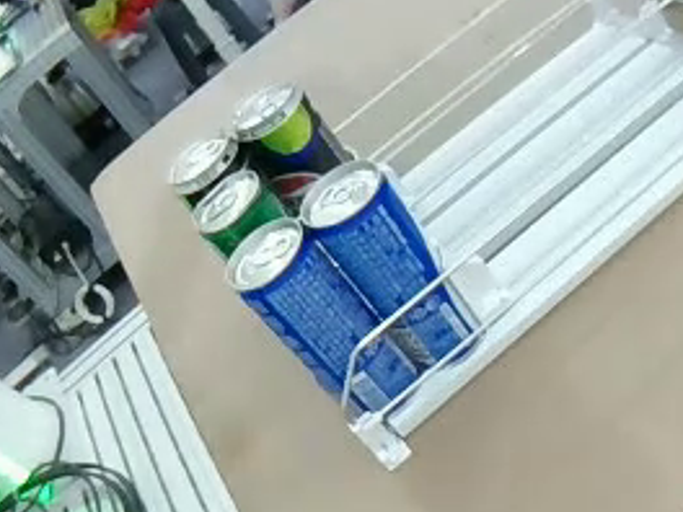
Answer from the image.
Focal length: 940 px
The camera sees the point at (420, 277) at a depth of 53.0cm.
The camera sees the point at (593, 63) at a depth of 72.1cm.
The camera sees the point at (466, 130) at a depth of 74.7cm.
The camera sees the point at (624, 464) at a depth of 46.4cm.
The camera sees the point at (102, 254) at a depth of 286.0cm.
